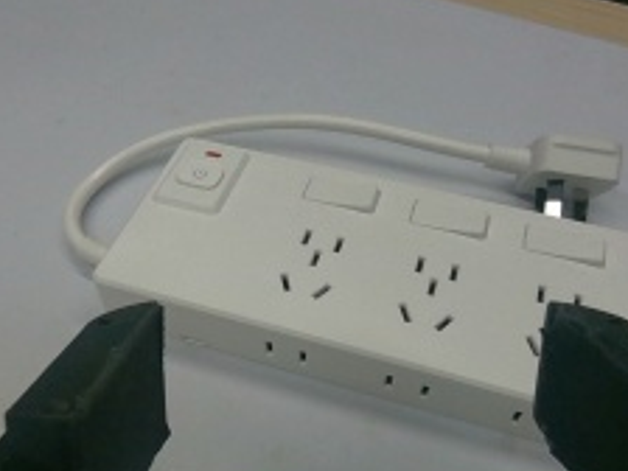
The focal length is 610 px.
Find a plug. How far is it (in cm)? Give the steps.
Location: (570, 172)
Edge pixels: (527, 171), (615, 183)
Size in the image = sqrt((615 - 527)^2 + (183 - 171)^2) = 89 px
Physical size: about 3.6 cm
Distance = focal length * physical size / size in the image = 610 * 3.6 / 89 = 24.7 cm
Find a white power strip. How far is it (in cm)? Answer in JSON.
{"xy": [374, 284], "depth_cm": 21.9}
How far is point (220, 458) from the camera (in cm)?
20.7
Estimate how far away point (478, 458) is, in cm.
20.6
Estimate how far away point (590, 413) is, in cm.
8.6
